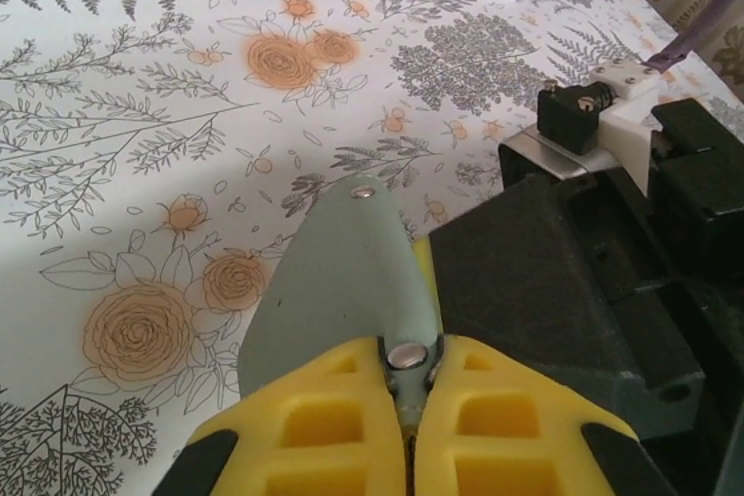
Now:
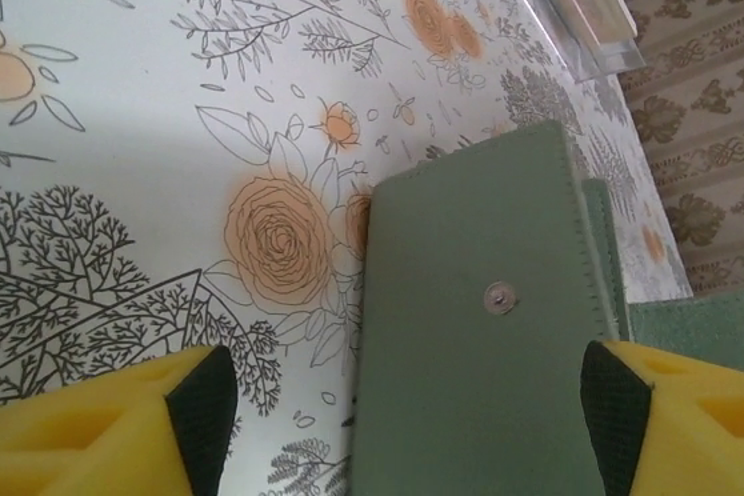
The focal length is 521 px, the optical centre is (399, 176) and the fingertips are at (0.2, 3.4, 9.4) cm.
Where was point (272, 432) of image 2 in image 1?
[152, 473]
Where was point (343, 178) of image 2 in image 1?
[195, 255]
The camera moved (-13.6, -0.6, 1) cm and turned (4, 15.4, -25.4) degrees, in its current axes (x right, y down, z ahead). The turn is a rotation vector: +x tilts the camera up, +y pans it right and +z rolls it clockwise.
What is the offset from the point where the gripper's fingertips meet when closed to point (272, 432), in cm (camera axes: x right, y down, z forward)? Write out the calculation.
In image 1: (152, 473)
Lens distortion: small
Without the rotation = (152, 473) rotated by (-4, -15.4, 25.4) degrees = (-218, 389)
Shift in x = -218 - 272 = -490 px
Pixels from centre = -218 - 399 = -617 px
Depth = (focal length * move right - pixels from centre * move ahead) / shift = (521 * (-13.6) - (-617) * 1) / (-490) = (-7085.6 - (-617)) / (-490) = -6468.6 / (-490) = 13.2 cm
Right of the camera = (x - centre x) * depth / focal length = (272 - 399) * 13.2 / 521 = -3.2 cm
Down from the camera = (y - centre y) * depth / focal length = (432 - 176) * 13.2 / 521 = 6.5 cm
Offset = (right, down, depth) - fingertips = (-3.2, 6.5, 13.2) - (0.2, 3.4, 9.4) = (-3.4, 3.1, 3.8) cm
Between the fingers? no
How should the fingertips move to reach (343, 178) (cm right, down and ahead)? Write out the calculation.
In image 1: (195, 255)
Lens distortion: small
Without the rotation = (195, 255) rotated by (-4, -15.4, 25.4) degrees = (-15, 161)
Shift in x = -15 - 343 = -358 px
Pixels from centre = -15 - 399 = -414 px
Depth = (focal length * move right - pixels from centre * move ahead) / shift = (521 * (-13.6) - (-414) * 1) / (-358) = (-7085.6 - (-414)) / (-358) = -6671.6 / (-358) = 18.6 cm
Right of the camera = (x - centre x) * depth / focal length = (343 - 399) * 18.6 / 521 = -2.0 cm
Down from the camera = (y - centre y) * depth / focal length = (178 - 176) * 18.6 / 521 = 0.1 cm
Offset = (right, down, depth) - fingertips = (-2.0, 0.1, 18.6) - (0.2, 3.4, 9.4) = (-2.2, -3.3, 9.2) cm
Between the fingers? no
